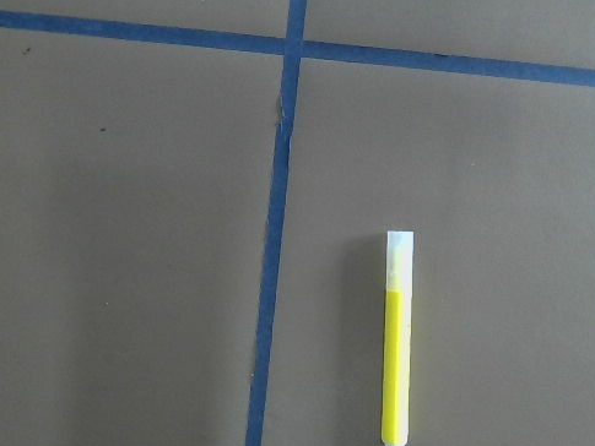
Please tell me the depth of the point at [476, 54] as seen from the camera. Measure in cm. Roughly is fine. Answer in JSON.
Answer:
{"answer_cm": 34}
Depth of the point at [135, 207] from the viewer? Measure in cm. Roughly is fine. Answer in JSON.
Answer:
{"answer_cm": 35}
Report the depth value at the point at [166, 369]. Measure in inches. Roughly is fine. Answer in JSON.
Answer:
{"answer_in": 14}
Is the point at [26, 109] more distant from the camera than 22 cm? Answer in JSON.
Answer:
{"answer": true}
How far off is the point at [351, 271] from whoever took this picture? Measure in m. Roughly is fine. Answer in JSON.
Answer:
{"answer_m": 0.35}
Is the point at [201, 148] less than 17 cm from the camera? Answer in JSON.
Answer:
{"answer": false}
